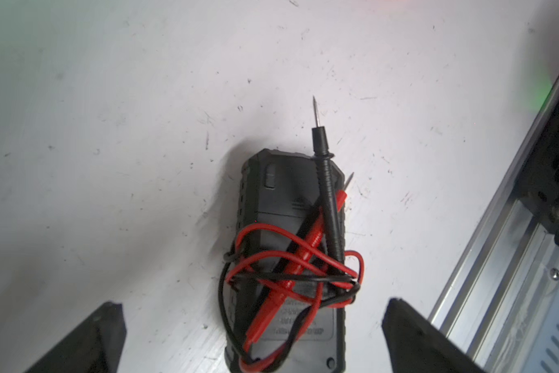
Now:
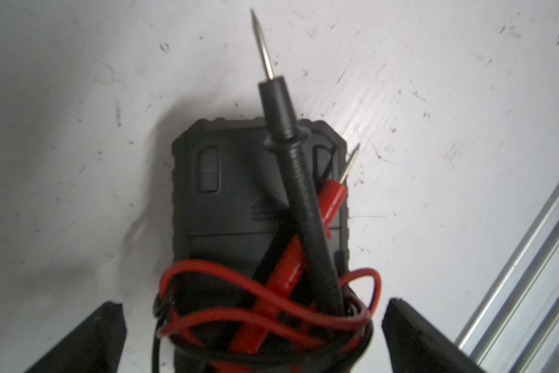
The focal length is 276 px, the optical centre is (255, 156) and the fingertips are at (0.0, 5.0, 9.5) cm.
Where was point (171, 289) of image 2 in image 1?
[243, 243]
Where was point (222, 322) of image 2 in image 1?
[277, 258]
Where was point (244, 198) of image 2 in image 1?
[288, 195]
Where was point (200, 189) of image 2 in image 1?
[265, 185]
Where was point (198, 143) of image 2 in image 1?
[266, 160]
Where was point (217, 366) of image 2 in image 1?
[271, 286]
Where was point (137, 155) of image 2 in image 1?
[214, 169]
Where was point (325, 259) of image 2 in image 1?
[337, 232]
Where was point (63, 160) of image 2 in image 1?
[168, 165]
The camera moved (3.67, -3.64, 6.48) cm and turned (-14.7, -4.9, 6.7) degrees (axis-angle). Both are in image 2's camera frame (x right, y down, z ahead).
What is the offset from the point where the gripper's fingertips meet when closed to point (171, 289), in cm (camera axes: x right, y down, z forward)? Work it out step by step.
Same point in image 1: (243, 243)
Lens distortion: small
Without the rotation = (243, 243) rotated by (14.7, 4.9, -6.7) degrees = (272, 169)
Shift in y = 169 - 289 = -120 px
Pixels from centre = 169 - 156 = 13 px
Depth = (focal length × move down - pixels from centre × move ahead) / shift = (276 × (-3.64) - 13 × 6.48) / (-120) = (-1004.64 - 84.24) / (-120) = -1088.88 / (-120) = 9.1 cm
Right of the camera ≈ -2.7 cm
Down from the camera ≈ 4.1 cm
Offset = (right, down, depth) - fingertips = (-2.7, 4.1, 9.1) - (0.0, 5.0, 9.5) = (-2.7, -0.9, -0.4) cm
Between the fingers? maybe
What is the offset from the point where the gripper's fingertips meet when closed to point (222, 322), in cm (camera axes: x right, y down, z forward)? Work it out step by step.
Same point in image 1: (277, 258)
Lens distortion: small
Without the rotation = (277, 258) rotated by (14.7, 4.9, -6.7) degrees = (306, 179)
Shift in y = 179 - 322 = -143 px
Pixels from centre = 179 - 156 = 23 px
Depth = (focal length × move down - pixels from centre × move ahead) / shift = (276 × (-3.64) - 23 × 6.48) / (-143) = (-1004.64 - 149.04) / (-143) = -1153.68 / (-143) = 8.1 cm
Right of the camera ≈ -1.0 cm
Down from the camera ≈ 4.5 cm
Offset = (right, down, depth) - fingertips = (-1.0, 4.5, 8.1) - (0.0, 5.0, 9.5) = (-1.0, -0.5, -1.4) cm
Between the fingers? maybe
